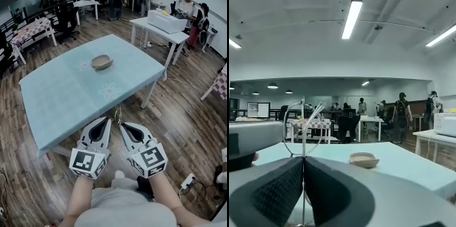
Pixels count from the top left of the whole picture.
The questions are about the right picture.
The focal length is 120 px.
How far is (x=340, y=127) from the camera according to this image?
2752mm

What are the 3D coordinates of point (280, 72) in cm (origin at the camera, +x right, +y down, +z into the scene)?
(-198.8, -136.5, 340.8)

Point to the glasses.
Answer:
(303, 121)

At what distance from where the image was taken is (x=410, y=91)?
17.762 ft

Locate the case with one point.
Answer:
[364,159]

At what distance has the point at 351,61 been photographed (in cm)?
389.2

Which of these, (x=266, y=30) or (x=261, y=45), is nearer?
(x=266, y=30)

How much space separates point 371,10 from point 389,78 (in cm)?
231.6

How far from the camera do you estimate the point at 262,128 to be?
9.9 cm

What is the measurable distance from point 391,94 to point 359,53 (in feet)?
9.165

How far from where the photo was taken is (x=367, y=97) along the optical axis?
5.608 metres

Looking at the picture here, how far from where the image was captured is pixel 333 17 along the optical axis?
2.736 metres

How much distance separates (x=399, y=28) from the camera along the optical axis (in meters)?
3.202

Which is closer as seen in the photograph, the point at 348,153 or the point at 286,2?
the point at 348,153

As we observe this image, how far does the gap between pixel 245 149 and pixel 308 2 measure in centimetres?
337.0

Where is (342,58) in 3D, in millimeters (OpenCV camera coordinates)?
(66, -1810, 3816)

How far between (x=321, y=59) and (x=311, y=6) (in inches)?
65.58

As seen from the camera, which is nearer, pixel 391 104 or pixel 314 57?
pixel 314 57

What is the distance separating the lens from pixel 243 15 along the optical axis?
1812 millimetres
